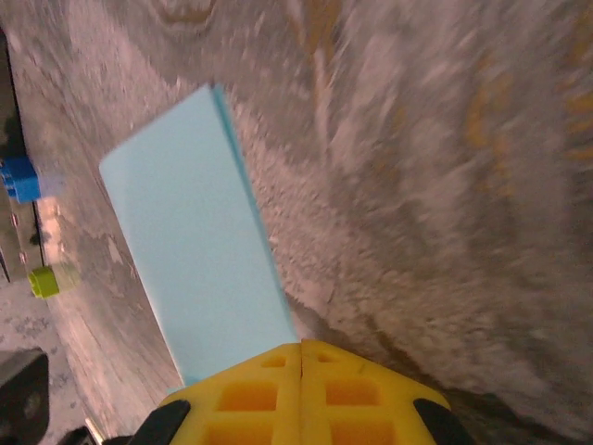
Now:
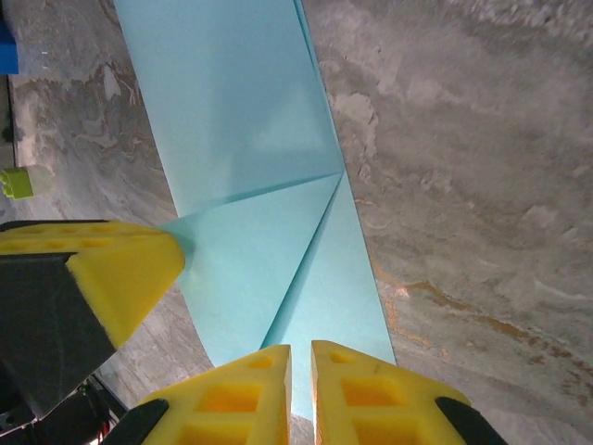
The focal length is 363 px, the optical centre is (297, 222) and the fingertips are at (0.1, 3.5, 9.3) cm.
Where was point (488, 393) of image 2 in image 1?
out of view
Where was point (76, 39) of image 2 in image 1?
[84, 202]
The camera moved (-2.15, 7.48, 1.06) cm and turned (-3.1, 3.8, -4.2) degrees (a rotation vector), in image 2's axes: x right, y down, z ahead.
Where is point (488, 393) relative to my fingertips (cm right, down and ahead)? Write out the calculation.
In image 1: out of view, so can't triangulate
Depth by eye ≈ 9.1 cm
Right of the camera = (x - centre x) * depth / focal length = (488 - 297) * 9.1 / 363 = 4.8 cm
Down from the camera = (y - centre y) * depth / focal length = (393 - 222) * 9.1 / 363 = 4.3 cm
From the fingertips = (right, down, depth) - fingertips = (4.8, 4.3, 9.1) - (0.1, 3.5, 9.3) = (4.7, 0.8, -0.2) cm
Between the fingers? maybe
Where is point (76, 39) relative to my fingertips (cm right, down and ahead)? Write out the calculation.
In image 1: (84, 202)
Lens distortion: small
Corrected for the turn = (84, 202) rotated by (3.1, -3.8, 4.2) degrees = (52, 164)
Shift in y = 164 - 39 = 125 px
Pixels from centre = 164 - 222 = -58 px
Depth = (focal length * move down - pixels from centre * move ahead) / shift = (363 * 7.48 - (-58) * 1.06) / 125 = (2715.24 - (-61.48)) / 125 = 2776.72 / 125 = 22.2 cm
Right of the camera ≈ -13.7 cm
Down from the camera ≈ -11.4 cm
From the fingertips = (right, down, depth) - fingertips = (-13.7, -11.4, 22.2) - (0.1, 3.5, 9.3) = (-13.8, -14.9, 12.9) cm
Between the fingers? no
